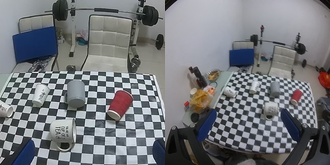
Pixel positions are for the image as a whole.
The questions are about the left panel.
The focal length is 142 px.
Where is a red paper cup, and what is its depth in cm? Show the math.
Position in the image: (119, 105)
Opposite edges: (113, 118), (126, 91)
Apparent span = √((126 − 113)² + (118 − 91)²) = 30 px
Real span ≈ 13.5 cm
Depth = focal length × real span / apparent span = 142 × 13.5 / 30 = 63.9 cm
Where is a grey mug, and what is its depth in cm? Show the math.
Position in the image: (75, 94)
Opposite edges: (76, 79), (76, 108)
Apparent span = 108 − 79 = 29 px
Real span ≈ 13.3 cm
Depth = focal length × real span / apparent span = 142 × 13.3 / 29 = 65.1 cm
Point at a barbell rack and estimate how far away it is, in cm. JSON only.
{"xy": [103, 10], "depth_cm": 173.6}
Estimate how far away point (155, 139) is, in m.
0.58
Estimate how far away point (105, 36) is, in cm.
127.0
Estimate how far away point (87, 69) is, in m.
1.27
